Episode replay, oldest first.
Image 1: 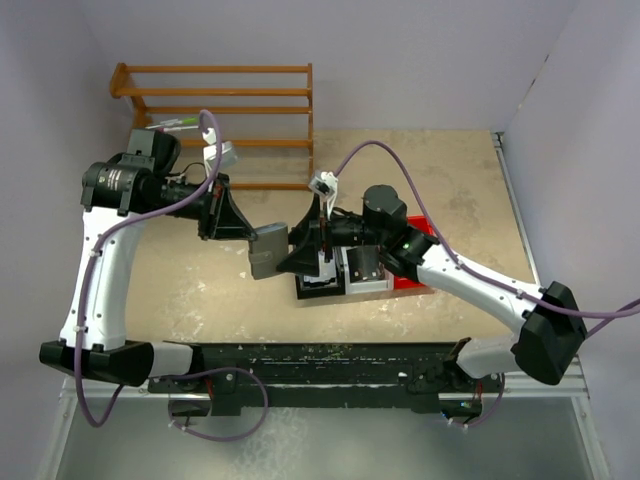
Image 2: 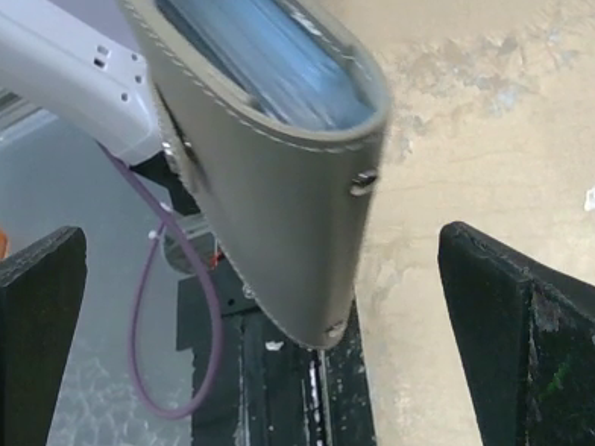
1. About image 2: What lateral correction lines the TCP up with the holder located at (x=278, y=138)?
Close to 0.4 cm right.
